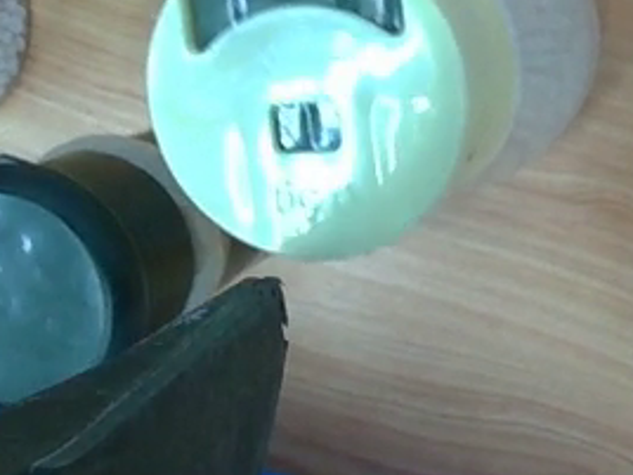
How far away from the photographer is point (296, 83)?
0.457 ft

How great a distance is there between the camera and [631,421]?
24.8cm

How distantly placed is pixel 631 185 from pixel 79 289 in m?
0.13

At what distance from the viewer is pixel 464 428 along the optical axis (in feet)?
0.87

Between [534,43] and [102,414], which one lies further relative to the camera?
[534,43]

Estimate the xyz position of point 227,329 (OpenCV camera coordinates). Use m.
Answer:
(-0.010, 0.011, 0.127)

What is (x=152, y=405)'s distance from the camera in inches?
4.08

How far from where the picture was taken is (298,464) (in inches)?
11.24

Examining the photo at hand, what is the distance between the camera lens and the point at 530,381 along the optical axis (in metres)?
0.26

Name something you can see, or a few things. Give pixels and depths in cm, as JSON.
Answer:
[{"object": "black-capped bottle", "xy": [12, 277], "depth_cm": 16.8}, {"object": "cream-lidded jar", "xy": [324, 86], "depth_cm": 13.8}]

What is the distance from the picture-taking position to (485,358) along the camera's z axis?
10.15 inches

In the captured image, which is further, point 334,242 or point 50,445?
point 334,242

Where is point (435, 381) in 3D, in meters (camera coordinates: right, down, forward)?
(0.032, 0.037, 0.264)

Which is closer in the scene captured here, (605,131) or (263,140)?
(263,140)

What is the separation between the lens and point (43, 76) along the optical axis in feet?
0.92

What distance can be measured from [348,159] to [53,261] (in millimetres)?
52

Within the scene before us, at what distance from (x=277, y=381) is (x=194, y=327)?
2.7cm
